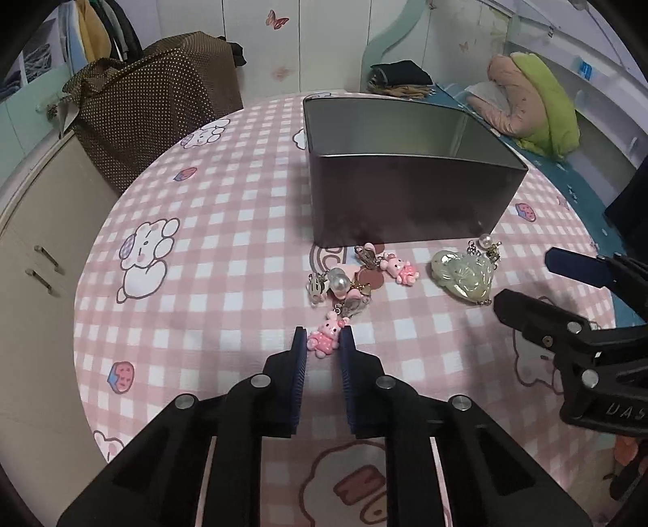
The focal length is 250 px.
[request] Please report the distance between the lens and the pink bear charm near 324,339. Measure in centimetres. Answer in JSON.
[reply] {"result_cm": 12.9}
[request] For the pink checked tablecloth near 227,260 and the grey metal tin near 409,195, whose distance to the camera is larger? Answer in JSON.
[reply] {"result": "pink checked tablecloth"}
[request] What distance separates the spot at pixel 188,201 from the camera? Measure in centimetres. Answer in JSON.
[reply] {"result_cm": 19.4}
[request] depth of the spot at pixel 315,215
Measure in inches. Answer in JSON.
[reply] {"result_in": 5.6}
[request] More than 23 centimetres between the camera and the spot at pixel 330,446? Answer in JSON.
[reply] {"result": false}
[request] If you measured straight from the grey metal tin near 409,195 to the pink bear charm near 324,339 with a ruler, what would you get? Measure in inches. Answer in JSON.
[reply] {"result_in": 3.6}
